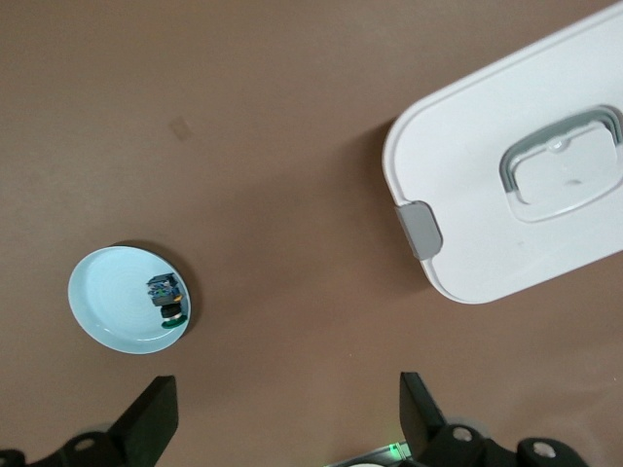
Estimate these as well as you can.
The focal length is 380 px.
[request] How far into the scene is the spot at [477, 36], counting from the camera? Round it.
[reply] 47 cm.
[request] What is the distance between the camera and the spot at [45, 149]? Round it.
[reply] 52 cm.
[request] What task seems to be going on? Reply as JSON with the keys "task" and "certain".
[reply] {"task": "possibly picking up the small item from the dish or placing it there", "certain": false}
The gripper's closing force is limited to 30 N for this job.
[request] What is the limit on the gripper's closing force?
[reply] The closing force is limited to 30 N.
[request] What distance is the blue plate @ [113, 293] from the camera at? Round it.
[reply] 59 cm.
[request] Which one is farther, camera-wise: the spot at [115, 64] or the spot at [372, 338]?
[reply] The spot at [372, 338].
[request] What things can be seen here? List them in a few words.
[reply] Round plate, small multicoloured toy-like item, white lidded box, black gripper parts
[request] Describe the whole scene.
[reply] A plain brown surface is seen from above, with a pale blue round dish on the left holding a small dark, multicoloured item. A white container lid with a grey handle and grey latch fills the upper right. Black gripper parts reach in along the bottom edge, with a bit of green light near one of them.
